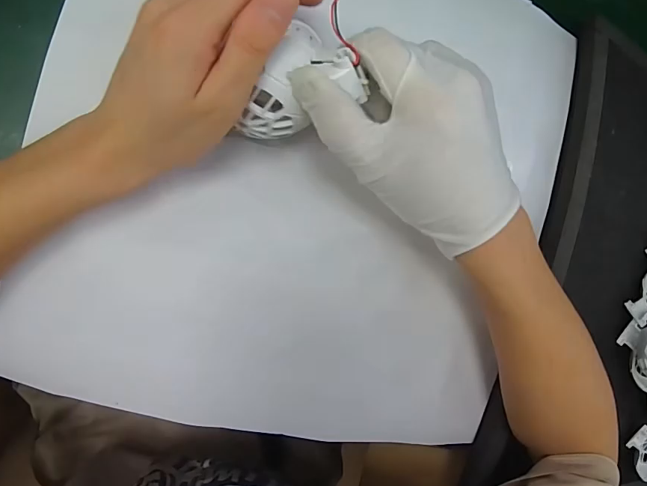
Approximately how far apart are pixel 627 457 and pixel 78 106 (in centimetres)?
56.2

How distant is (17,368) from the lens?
239 millimetres

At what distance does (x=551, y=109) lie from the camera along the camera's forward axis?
1.074 ft

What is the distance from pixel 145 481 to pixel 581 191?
0.386 meters

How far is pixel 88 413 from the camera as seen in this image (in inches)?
15.70

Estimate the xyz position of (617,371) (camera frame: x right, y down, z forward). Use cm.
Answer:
(28.5, 12.5, 36.9)

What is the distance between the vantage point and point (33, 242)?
0.211 meters

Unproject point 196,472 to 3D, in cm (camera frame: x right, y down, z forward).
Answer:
(-9.7, 17.6, 31.3)

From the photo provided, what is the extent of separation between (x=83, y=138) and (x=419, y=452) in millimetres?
366

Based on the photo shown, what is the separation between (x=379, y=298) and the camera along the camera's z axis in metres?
0.300

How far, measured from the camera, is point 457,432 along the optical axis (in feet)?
1.107

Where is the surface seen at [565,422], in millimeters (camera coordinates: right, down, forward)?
(163, 121, 264)

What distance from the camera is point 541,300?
25.4 centimetres

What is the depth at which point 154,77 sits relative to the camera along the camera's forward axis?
0.571 feet

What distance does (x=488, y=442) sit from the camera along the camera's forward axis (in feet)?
1.069

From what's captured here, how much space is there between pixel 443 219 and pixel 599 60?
0.227 metres
